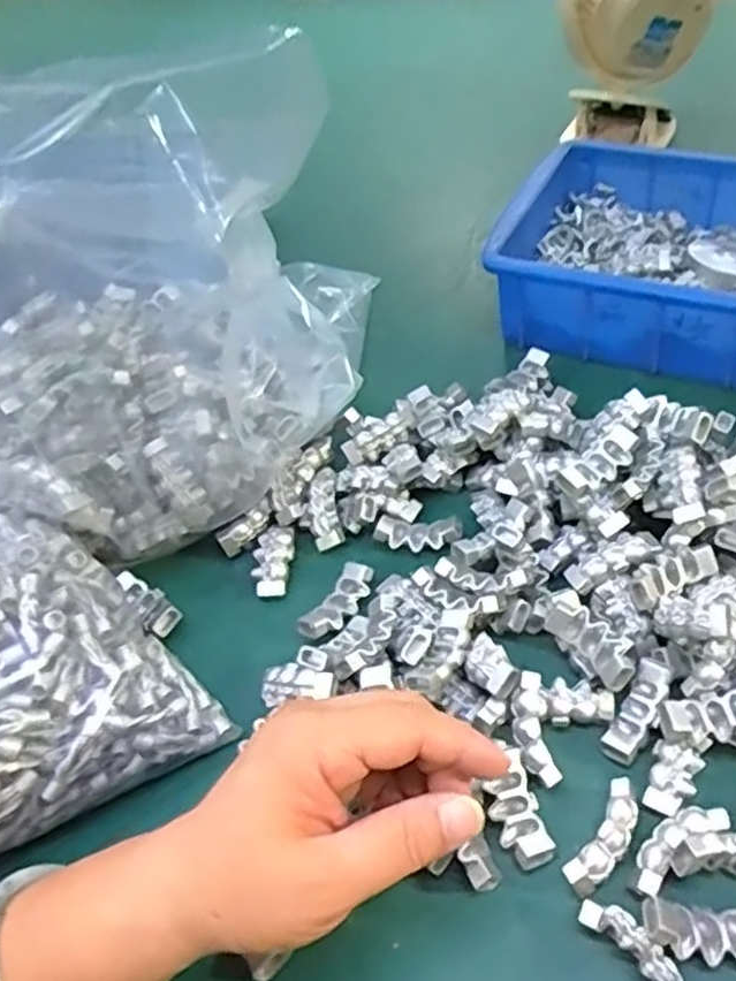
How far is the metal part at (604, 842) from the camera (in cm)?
30.8
